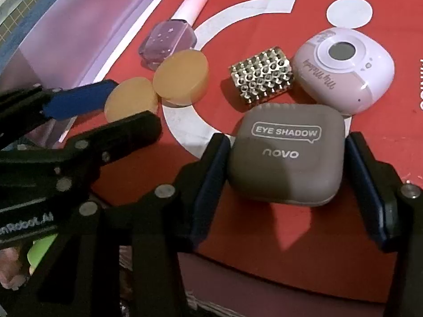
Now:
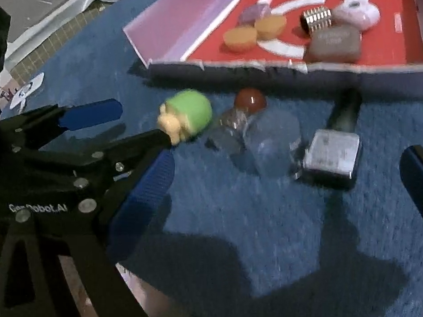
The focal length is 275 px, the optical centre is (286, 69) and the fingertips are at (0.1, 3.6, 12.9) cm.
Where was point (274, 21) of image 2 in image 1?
[185, 73]
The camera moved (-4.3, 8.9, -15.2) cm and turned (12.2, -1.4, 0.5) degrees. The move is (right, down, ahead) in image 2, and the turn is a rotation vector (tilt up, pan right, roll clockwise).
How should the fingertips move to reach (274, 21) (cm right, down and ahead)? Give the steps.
Same point in image 1: (185, 73)
Lens distortion: small
With the camera's turn undone = (185, 73) rotated by (-12.2, 1.4, -0.5) degrees = (190, 133)
Shift in y = 133 - 21 = 112 px
Pixels from centre = 133 - 69 = 64 px
Depth = (focal length * move down - pixels from centre * move ahead) / shift = (275 * 8.9 - 64 * (-15.2)) / 112 = (2447.5 - (-972.8)) / 112 = 3420.3 / 112 = 30.5 cm
Right of the camera = (x - centre x) * depth / focal length = (274 - 286) * 30.5 / 275 = -1.3 cm
Down from the camera = (y - centre y) * depth / focal length = (21 - 69) * 30.5 / 275 = -5.3 cm
From the fingertips = (right, down, depth) - fingertips = (-1.3, -5.3, 30.5) - (0.1, 3.6, 12.9) = (-1.4, -8.9, 17.6) cm
Between the fingers? no
